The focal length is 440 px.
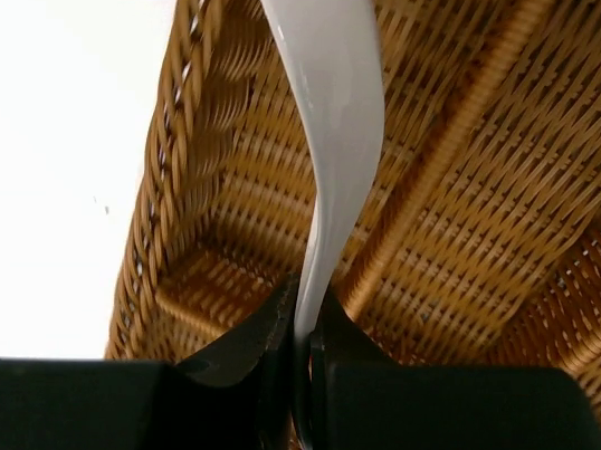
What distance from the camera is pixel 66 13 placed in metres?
0.23

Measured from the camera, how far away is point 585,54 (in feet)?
0.54

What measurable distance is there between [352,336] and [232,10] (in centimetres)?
12.6

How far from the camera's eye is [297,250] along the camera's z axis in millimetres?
243

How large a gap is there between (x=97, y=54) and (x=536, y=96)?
0.715ft

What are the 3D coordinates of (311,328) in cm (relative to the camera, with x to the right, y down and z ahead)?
(0.2, 2.3, 9.7)

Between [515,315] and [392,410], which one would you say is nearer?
[392,410]

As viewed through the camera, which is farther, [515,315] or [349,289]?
[515,315]

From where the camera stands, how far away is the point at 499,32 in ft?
0.42

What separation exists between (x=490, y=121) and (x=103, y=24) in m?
0.20

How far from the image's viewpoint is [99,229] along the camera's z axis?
29.0 cm

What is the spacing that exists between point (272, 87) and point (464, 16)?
0.09 metres

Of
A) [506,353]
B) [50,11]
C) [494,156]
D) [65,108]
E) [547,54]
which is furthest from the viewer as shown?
[65,108]

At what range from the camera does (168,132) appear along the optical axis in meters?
0.17

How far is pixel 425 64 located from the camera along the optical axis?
0.18m

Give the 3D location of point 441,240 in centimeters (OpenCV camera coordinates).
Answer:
(7.0, 0.8, 21.4)

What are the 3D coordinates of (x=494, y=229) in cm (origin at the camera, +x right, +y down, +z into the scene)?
(9.2, 0.2, 20.4)

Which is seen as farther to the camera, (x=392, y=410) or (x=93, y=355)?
(x=93, y=355)

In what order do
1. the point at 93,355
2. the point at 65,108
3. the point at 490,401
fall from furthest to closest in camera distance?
the point at 93,355 → the point at 65,108 → the point at 490,401

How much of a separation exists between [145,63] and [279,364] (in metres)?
0.20

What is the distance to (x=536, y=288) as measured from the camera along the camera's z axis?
20.9 centimetres

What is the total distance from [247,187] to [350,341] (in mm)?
157

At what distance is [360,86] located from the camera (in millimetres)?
82
